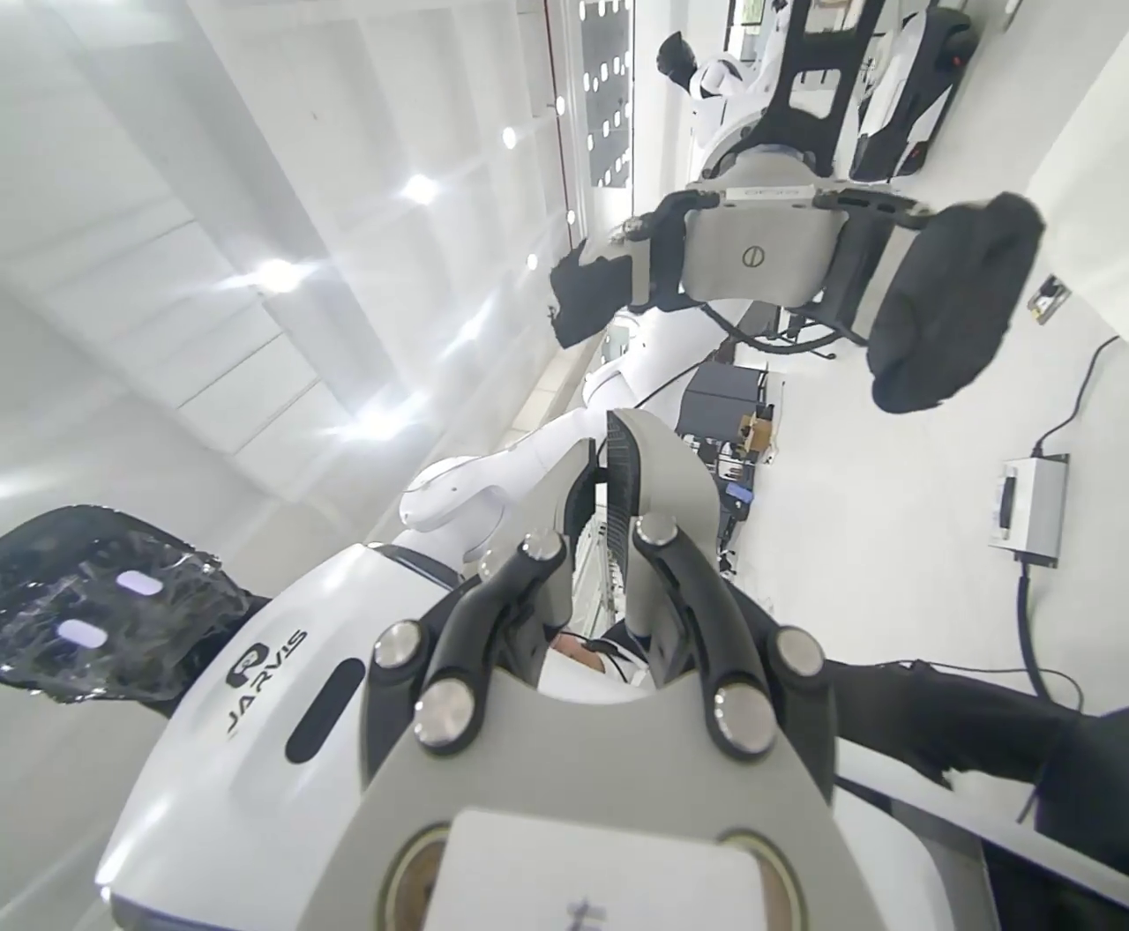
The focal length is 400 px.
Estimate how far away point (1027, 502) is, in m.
1.00
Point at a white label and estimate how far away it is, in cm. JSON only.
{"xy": [512, 871], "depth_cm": 4.4}
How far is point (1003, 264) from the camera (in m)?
0.10
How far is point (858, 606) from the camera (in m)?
1.80
